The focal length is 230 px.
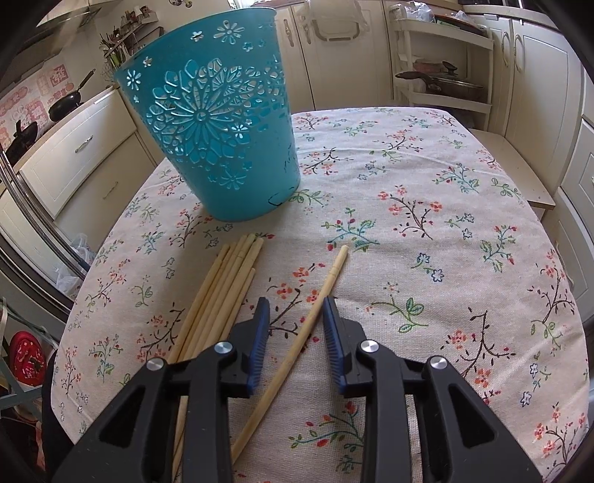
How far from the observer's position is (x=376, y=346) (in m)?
0.08

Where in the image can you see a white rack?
[445, 103]

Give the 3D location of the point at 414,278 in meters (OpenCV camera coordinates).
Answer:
(0.072, 0.018, 0.127)

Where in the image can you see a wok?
(69,100)

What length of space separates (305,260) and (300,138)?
187 millimetres

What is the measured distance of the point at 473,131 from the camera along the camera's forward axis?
1.718 feet

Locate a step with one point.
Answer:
[515, 163]

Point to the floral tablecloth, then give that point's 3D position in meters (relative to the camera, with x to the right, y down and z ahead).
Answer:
(426, 230), at (0.093, -0.013, 0.145)

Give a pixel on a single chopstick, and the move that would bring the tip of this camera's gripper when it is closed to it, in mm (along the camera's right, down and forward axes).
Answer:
[318, 298], offset (12, -7, 4)

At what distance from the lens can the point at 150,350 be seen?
5.17 inches

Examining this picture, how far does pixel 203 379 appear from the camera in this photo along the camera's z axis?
61 millimetres

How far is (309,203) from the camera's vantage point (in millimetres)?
190

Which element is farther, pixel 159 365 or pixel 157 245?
pixel 157 245

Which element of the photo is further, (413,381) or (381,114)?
(381,114)

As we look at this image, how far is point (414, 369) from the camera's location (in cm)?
6.7

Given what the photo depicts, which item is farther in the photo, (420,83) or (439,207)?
(420,83)

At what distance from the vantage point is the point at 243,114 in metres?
0.12

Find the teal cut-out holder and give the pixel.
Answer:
(219,126)

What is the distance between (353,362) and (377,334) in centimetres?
4.5

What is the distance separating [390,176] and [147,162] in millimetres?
1577

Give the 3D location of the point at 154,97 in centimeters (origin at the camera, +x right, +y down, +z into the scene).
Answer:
(-8.5, -9.0, 9.3)

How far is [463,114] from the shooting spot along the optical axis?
599mm
